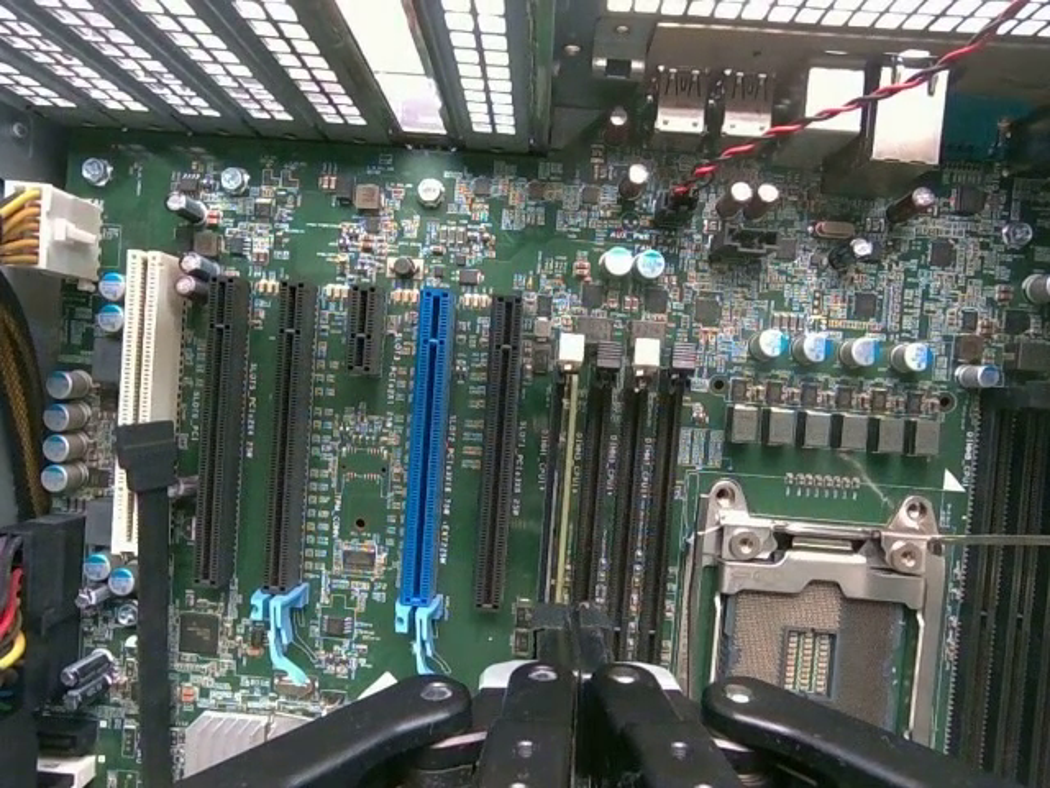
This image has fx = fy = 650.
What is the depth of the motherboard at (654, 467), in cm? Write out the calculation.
Actual size ≈ 26.6 cm
Edges: (81, 459), (974, 473)
Size in pixels = √((974 − 81)² + (473 − 459)²) = 893 px
Distance = focal length × actual size / size in pixels = 650 × 26.6 / 893 = 19.4 cm
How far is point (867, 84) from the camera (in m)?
0.160
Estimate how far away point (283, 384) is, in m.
0.187
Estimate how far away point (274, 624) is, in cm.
18.0
